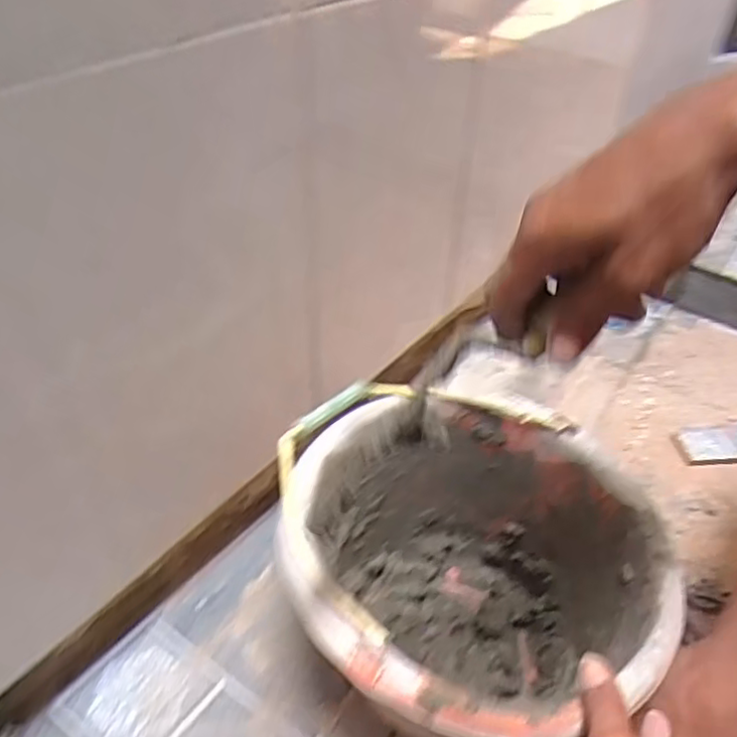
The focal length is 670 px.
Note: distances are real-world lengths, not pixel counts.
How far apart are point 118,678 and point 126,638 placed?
0.123 feet

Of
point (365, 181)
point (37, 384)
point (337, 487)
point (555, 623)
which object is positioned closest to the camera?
point (37, 384)

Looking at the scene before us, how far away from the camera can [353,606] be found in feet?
1.406

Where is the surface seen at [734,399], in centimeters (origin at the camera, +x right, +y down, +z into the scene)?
(51.0, 4.3, 90.5)

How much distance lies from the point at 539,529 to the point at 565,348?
0.320 metres

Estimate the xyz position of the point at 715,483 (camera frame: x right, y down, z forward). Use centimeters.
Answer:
(41.9, 13.9, 78.5)

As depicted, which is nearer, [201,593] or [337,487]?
[337,487]

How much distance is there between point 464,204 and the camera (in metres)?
1.133

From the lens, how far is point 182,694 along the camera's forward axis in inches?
23.08

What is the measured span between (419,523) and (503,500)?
0.287 feet

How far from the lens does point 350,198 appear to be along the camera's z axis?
108.1 centimetres

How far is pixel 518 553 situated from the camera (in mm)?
641

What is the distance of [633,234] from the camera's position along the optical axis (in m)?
0.292

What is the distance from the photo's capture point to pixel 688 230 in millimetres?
289

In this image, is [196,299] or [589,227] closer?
[589,227]

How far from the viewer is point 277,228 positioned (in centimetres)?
58.3

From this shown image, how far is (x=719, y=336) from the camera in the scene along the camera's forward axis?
1001 millimetres

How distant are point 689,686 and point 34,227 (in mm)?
539

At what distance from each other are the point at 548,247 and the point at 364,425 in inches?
10.78

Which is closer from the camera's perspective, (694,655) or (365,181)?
(694,655)

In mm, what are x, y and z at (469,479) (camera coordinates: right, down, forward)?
(96, 106, 631)

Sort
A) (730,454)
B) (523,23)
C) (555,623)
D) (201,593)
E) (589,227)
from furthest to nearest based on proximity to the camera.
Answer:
(523,23) → (730,454) → (201,593) → (555,623) → (589,227)

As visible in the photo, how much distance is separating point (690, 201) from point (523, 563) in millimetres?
442
